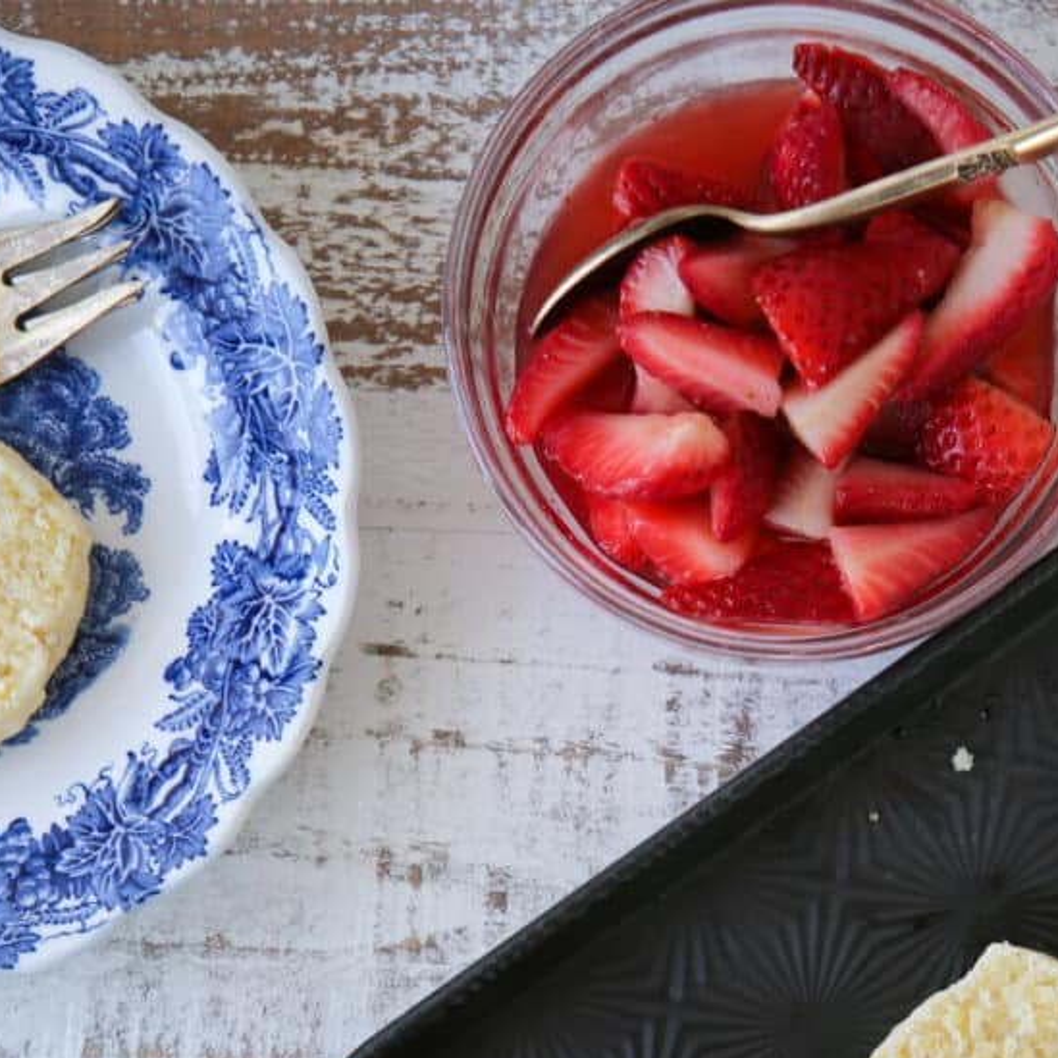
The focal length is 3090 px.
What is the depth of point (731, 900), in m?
0.554
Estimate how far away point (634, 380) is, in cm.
54.9
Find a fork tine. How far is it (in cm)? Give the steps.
Position in the image: (64, 276)
Edge pixels: (16, 299), (132, 243)
Apparent size = √((132 - 16)² + (299 - 243)²) = 129 px
True size ≈ 2.3 cm
Depth = focal length · true size / apparent size = 3090 · 2.3 / 129 = 55.1 cm
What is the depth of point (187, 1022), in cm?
57.1
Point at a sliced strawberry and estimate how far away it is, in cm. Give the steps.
Position in the image: (989, 291)
Edge pixels: (920, 396), (1037, 218)
Apparent size = √((1037 - 920)² + (396 - 218)²) = 213 px
True size ≈ 3.7 cm
Depth = focal length · true size / apparent size = 3090 · 3.7 / 213 = 53.7 cm
